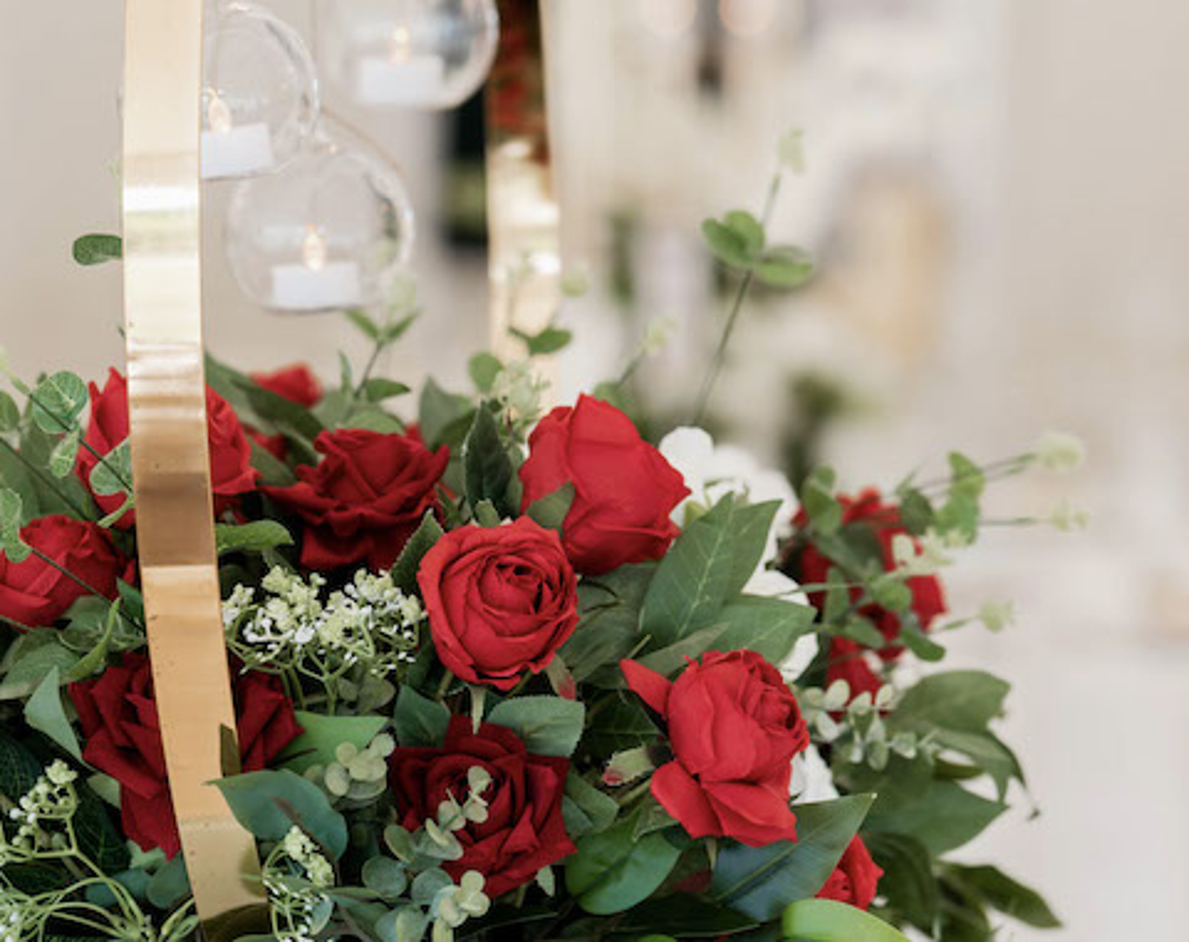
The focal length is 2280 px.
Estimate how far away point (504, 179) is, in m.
1.179
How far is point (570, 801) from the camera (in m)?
0.787
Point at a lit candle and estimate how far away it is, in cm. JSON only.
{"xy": [400, 75], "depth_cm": 107.7}
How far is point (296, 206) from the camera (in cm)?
101.0
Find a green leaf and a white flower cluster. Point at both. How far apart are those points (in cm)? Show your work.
Green leaf: pixel (788, 858), depth ≈ 80.9 cm
White flower cluster: pixel (323, 623), depth ≈ 75.4 cm
Difference across the image ≈ 18.1 cm
Depth difference = 80.9 - 75.4 = 5.5 cm
Total distance = √(difference across the image² + depth difference²) = √(18.1² + 5.5²) = 18.9 cm
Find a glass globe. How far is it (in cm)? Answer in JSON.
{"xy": [320, 231], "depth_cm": 101.1}
